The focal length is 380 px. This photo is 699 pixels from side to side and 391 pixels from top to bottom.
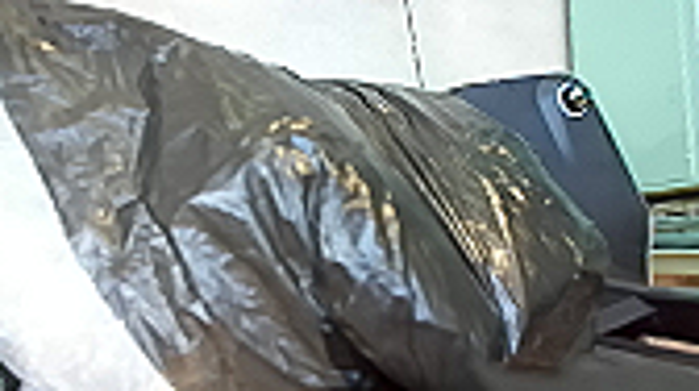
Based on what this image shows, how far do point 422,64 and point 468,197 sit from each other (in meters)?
0.807

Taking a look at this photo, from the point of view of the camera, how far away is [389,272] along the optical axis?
115mm

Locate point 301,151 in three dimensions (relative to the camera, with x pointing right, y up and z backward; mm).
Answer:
(-16, 15, -128)

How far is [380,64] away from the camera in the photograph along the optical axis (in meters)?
0.841

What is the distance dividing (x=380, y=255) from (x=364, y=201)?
0.018 meters

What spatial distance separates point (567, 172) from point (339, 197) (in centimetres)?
55.4

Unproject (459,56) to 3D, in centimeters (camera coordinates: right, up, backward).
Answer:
(26.1, 33.0, -89.2)

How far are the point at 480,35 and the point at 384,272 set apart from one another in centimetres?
94.6

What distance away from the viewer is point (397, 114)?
174mm

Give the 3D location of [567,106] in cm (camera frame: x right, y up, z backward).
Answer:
(33.9, 13.9, -58.6)

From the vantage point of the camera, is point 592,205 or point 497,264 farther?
point 592,205

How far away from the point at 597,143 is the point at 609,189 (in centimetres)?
7.4

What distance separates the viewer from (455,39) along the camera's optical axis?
2.930ft

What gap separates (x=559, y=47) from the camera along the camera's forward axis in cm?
96.7

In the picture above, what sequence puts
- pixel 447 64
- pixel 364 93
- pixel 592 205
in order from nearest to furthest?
1. pixel 364 93
2. pixel 592 205
3. pixel 447 64

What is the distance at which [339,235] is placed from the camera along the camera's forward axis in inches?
4.76

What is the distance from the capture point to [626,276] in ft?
1.796

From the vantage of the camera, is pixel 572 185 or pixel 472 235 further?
pixel 572 185

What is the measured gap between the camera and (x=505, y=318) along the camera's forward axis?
0.425 feet

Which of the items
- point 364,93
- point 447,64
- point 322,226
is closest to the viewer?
point 322,226

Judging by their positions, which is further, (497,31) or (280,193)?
(497,31)

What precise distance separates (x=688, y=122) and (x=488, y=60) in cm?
43.7

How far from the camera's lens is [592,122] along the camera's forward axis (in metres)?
0.592
